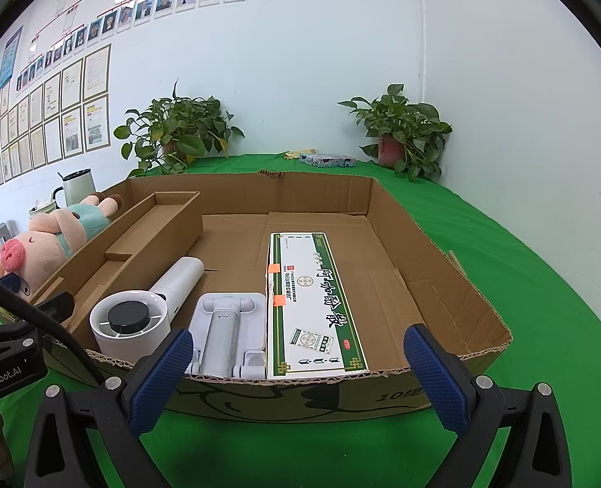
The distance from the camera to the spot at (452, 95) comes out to 71.7 cm.
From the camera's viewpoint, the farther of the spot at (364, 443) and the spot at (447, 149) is the spot at (447, 149).
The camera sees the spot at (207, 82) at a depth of 96.1 cm.
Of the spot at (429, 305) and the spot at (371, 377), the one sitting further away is the spot at (429, 305).
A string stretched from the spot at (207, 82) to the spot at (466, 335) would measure 128.9 cm.
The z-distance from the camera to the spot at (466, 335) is 14.9 cm.
